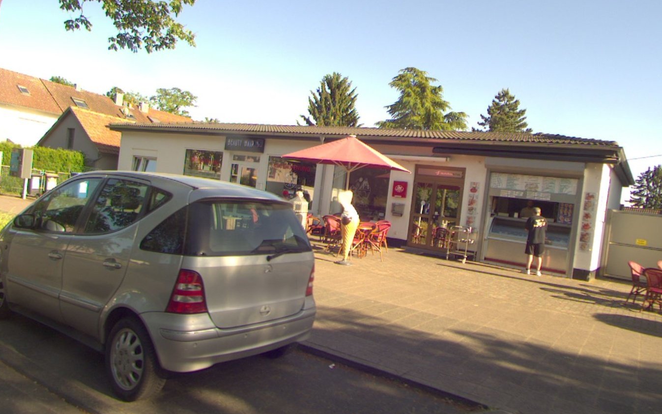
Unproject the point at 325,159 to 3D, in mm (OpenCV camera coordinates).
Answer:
(-130, -1172, 12370)

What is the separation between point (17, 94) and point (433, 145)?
4196cm

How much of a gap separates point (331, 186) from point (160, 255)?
13.6 metres

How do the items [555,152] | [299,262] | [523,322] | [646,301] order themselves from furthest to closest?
1. [555,152]
2. [646,301]
3. [523,322]
4. [299,262]

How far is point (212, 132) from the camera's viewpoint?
19.5 meters

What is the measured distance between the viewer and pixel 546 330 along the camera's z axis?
6.48m

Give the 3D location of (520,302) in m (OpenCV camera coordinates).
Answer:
(3.34, 1.62, 8.39)

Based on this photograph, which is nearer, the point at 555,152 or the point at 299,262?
the point at 299,262

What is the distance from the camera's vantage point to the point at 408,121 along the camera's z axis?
149 ft

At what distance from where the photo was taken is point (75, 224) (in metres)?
4.06

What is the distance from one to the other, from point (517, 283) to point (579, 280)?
9.19 feet

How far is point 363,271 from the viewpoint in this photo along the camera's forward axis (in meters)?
10.1

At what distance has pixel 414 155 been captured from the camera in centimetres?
1505

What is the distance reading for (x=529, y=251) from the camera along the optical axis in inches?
487

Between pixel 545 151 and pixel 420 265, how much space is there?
4.48 meters

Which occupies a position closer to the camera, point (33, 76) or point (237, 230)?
point (237, 230)

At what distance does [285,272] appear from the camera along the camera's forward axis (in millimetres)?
3952

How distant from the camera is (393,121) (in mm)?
47493

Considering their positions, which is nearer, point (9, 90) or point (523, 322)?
point (523, 322)

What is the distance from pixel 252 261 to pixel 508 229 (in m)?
12.3

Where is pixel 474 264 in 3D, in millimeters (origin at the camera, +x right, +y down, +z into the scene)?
(3939, 1519, 13085)

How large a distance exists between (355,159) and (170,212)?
892 centimetres

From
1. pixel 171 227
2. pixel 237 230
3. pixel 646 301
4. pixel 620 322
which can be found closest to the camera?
pixel 171 227
